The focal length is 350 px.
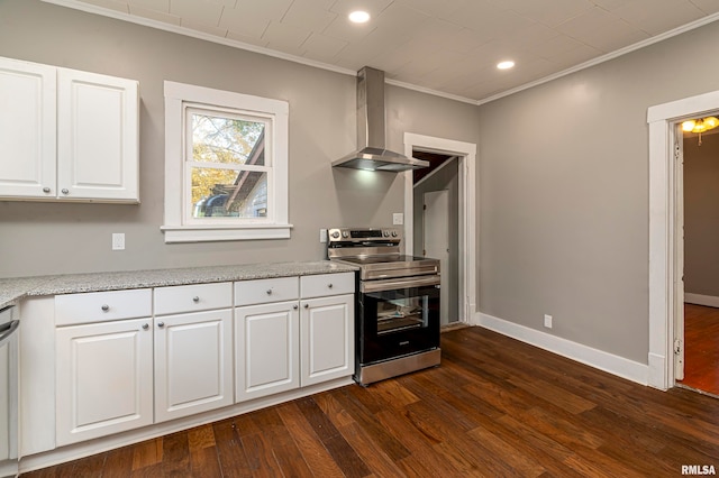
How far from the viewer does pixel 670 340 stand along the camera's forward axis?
8.88 feet

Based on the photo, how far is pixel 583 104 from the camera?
3191mm

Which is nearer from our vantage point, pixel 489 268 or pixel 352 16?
pixel 352 16

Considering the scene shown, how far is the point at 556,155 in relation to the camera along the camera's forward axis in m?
3.43

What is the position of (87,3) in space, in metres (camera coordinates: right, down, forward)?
(-1.81, -1.57, 2.34)

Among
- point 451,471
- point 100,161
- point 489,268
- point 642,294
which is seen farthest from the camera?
point 489,268

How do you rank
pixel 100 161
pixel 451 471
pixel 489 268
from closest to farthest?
1. pixel 451 471
2. pixel 100 161
3. pixel 489 268

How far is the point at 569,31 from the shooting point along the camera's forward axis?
8.61 feet

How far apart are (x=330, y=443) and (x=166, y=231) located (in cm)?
186

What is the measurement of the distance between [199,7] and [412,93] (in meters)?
2.16

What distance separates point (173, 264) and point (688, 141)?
7324mm

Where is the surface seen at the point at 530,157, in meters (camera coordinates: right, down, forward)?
(1.80, -0.85, 3.68)

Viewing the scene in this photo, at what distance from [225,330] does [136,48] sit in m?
2.10

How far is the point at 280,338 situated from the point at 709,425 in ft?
9.21

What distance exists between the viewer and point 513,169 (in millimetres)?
3871

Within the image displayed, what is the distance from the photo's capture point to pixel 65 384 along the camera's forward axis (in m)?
1.91

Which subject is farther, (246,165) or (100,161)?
(246,165)

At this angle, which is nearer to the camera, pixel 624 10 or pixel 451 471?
pixel 451 471

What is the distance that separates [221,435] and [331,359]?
880 mm

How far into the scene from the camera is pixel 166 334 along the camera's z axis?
214cm

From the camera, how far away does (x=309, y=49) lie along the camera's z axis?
294cm

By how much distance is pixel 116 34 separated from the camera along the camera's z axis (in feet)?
8.03

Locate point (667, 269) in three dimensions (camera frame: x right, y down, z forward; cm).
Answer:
(235, 24, 267)
